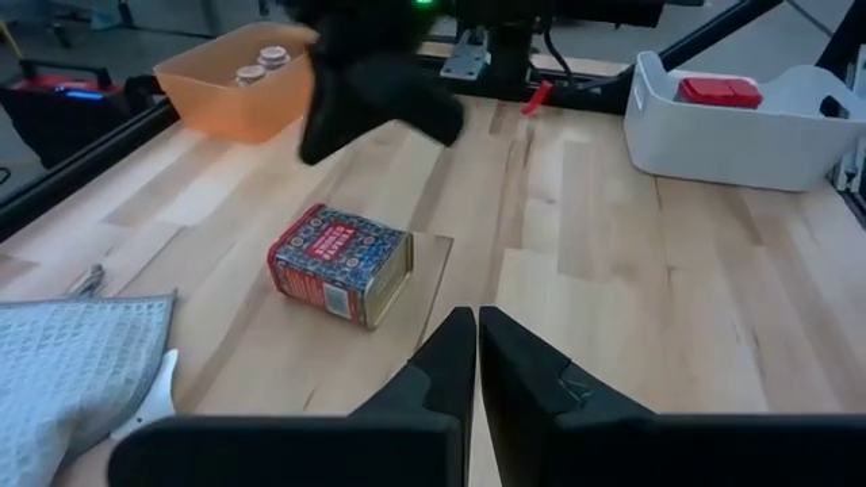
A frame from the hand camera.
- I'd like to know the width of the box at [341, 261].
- The width of the box at [341, 261] is 9.5 cm.
